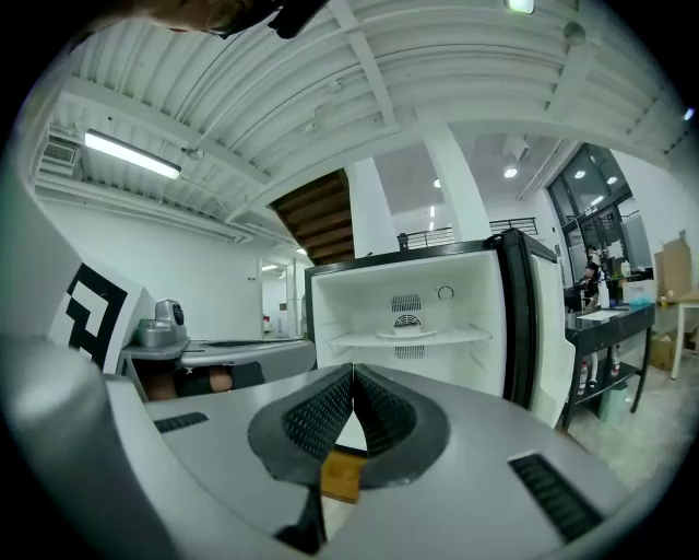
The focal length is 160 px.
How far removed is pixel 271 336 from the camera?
542.5 centimetres

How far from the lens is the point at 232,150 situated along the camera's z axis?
1841 millimetres

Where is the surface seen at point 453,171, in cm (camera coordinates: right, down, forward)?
(117.9, -125.2, 144.0)

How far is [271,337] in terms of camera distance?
5.42m

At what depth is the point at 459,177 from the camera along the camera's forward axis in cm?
141.5

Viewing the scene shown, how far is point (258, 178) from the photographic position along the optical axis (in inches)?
94.45

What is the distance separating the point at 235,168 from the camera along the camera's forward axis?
2.00 m

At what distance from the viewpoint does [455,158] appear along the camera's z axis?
1.42 m

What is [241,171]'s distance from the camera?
2098 mm

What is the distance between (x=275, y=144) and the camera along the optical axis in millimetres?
1968

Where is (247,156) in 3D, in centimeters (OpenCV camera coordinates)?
(-165.7, -208.2, 206.1)
